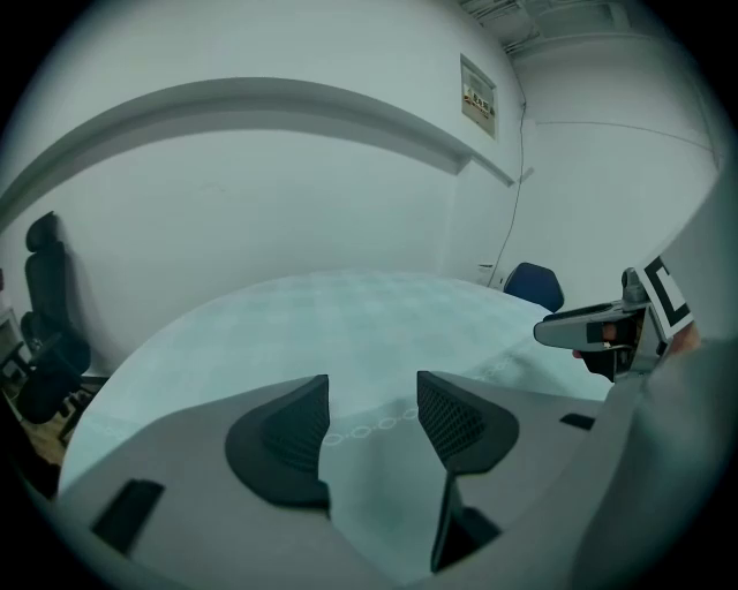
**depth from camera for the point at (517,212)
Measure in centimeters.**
Roughly 113.9 centimeters from the viewpoint.

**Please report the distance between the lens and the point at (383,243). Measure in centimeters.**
Its depth is about 94.9 centimeters.

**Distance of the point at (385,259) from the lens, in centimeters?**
Roughly 99.7 centimeters from the viewpoint.

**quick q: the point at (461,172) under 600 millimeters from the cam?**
Nope.

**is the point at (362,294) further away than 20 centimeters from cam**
Yep.

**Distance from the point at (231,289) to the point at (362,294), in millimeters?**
Close to 674 millimeters.

